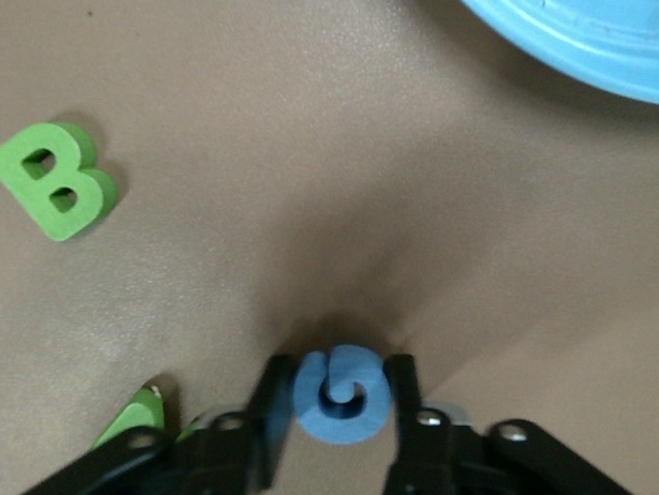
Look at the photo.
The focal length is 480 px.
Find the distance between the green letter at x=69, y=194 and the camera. Looks like 142mm.
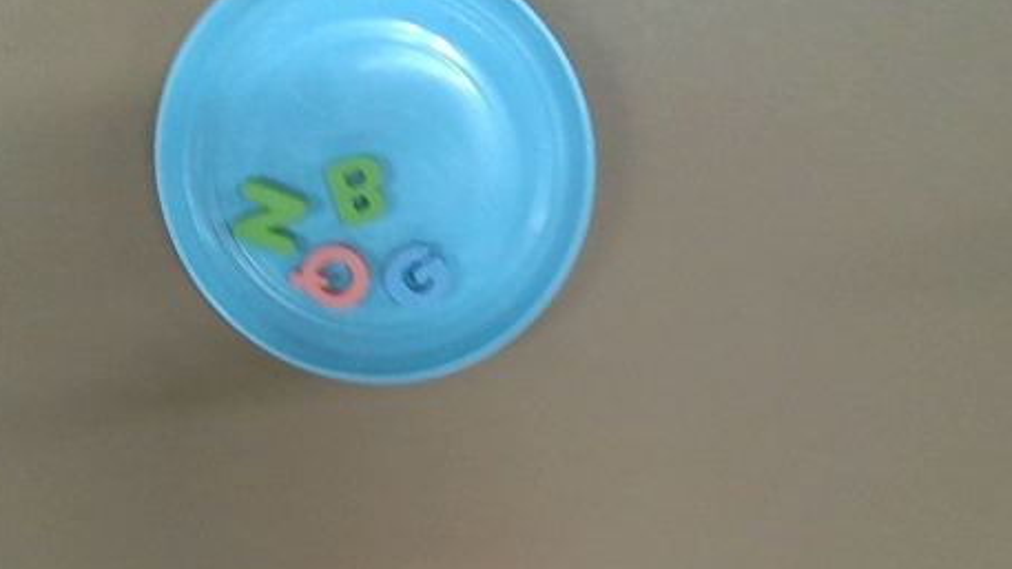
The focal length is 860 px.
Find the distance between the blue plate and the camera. Looks like 402mm.
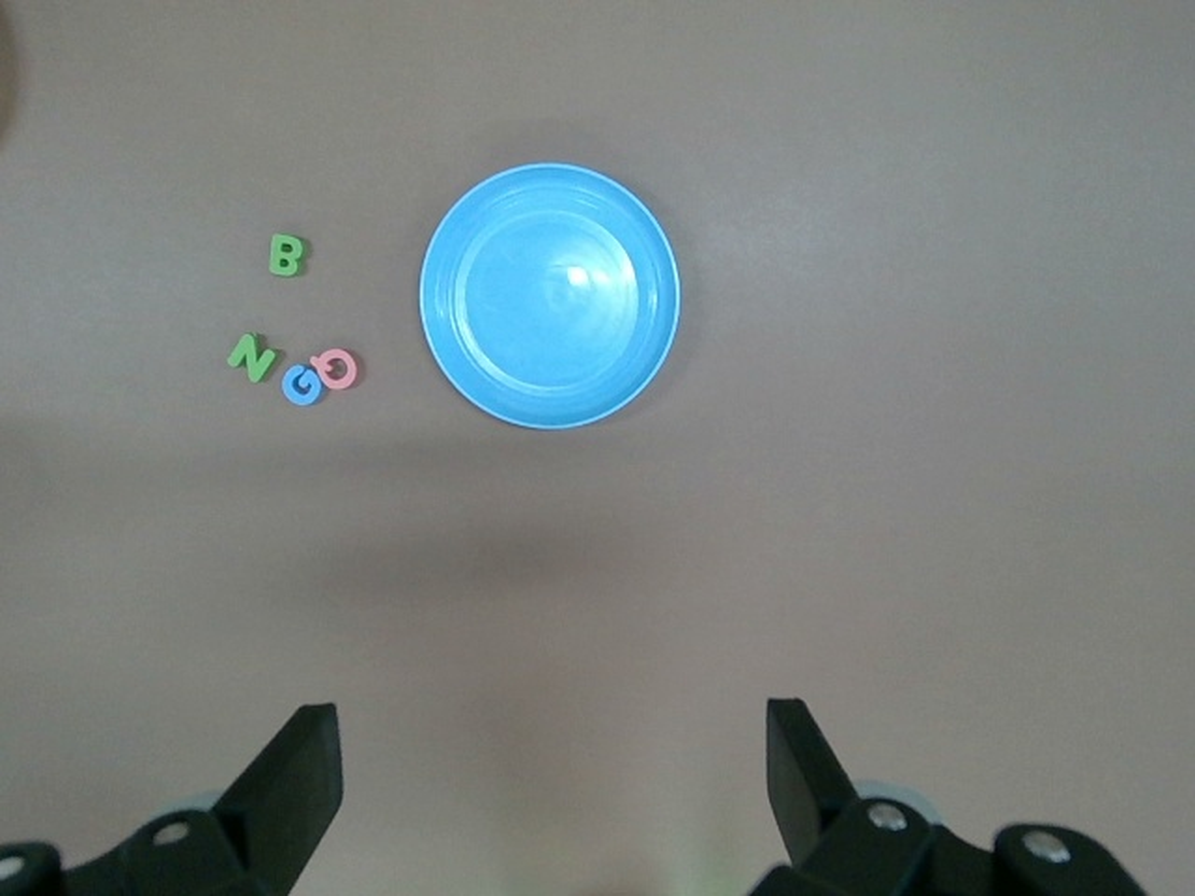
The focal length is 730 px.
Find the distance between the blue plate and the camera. Looks like 567mm.
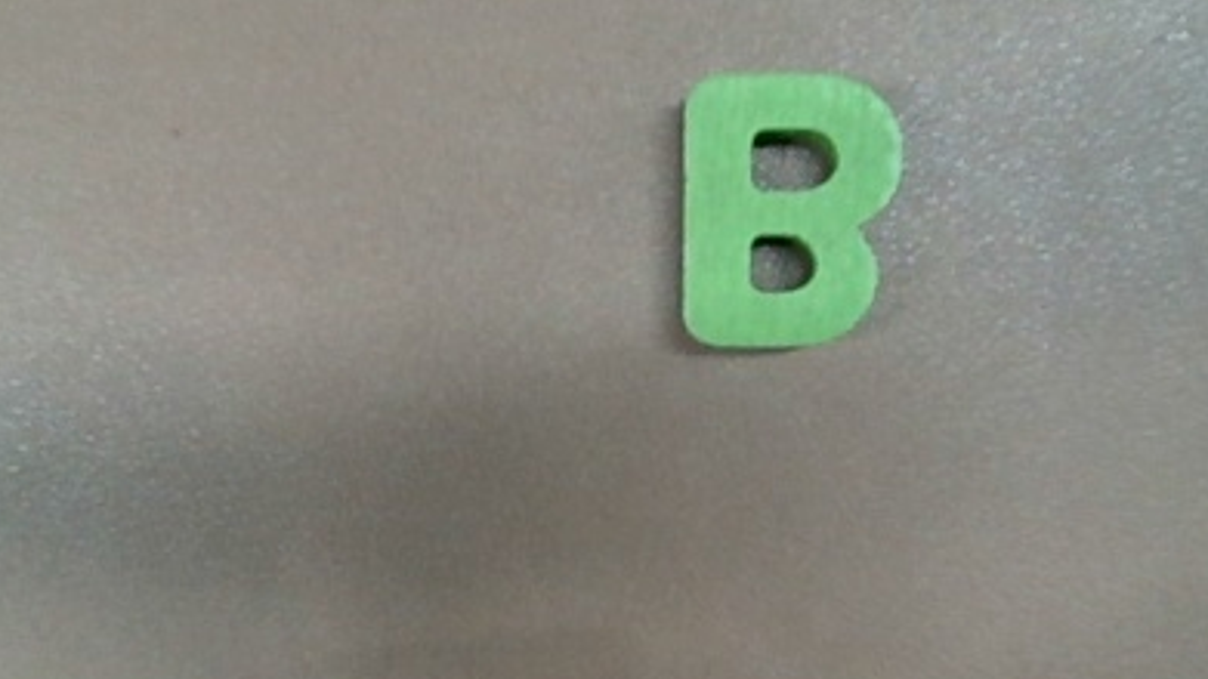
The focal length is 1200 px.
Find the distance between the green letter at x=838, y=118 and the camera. Looks like 135mm.
